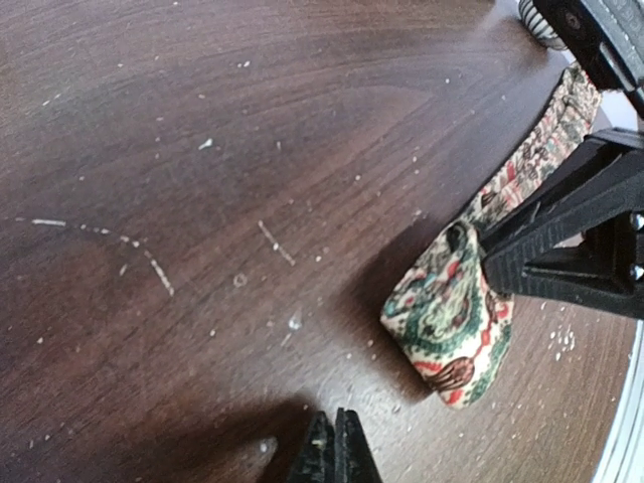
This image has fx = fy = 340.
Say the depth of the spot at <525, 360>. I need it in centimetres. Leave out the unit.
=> 14.4
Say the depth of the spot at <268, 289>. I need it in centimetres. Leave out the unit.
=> 10.5
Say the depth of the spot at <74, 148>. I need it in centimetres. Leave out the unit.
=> 9.0
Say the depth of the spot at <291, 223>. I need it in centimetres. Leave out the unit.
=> 11.5
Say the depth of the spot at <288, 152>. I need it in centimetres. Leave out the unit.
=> 12.4
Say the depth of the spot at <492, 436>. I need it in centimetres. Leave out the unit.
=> 12.2
